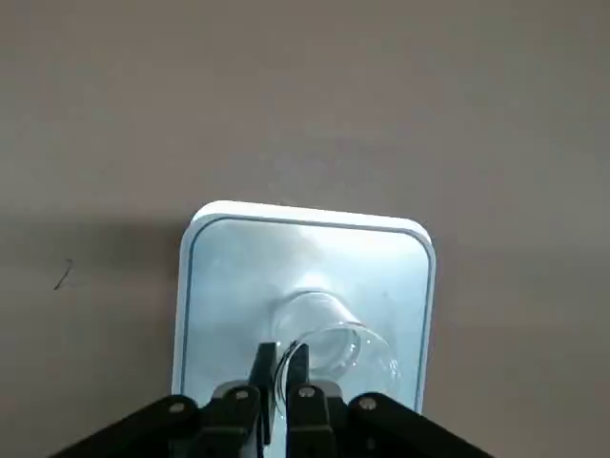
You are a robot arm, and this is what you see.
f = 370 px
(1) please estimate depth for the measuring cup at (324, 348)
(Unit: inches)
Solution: 8.1in
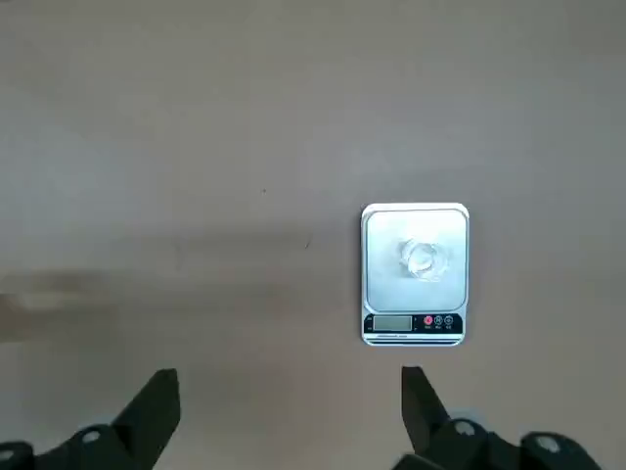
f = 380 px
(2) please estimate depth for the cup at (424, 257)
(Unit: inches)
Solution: 20.1in
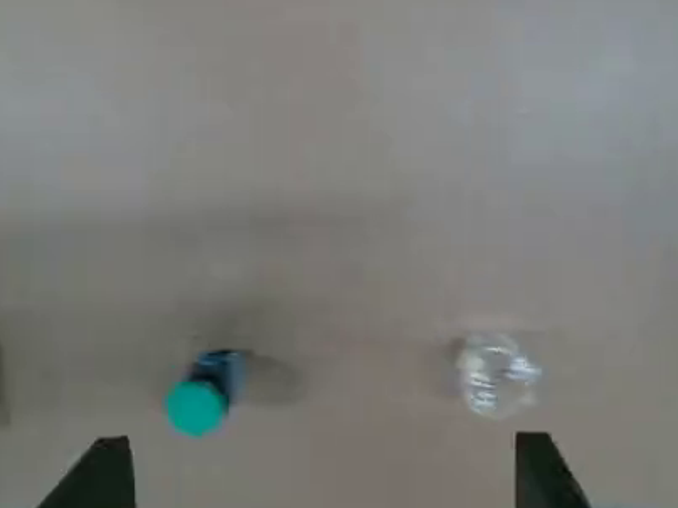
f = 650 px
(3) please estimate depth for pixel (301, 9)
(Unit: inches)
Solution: 18.5in
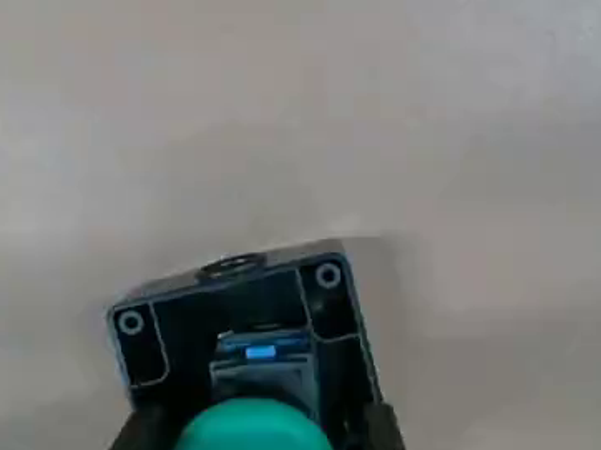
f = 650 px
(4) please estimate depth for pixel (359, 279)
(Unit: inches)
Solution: 8.3in
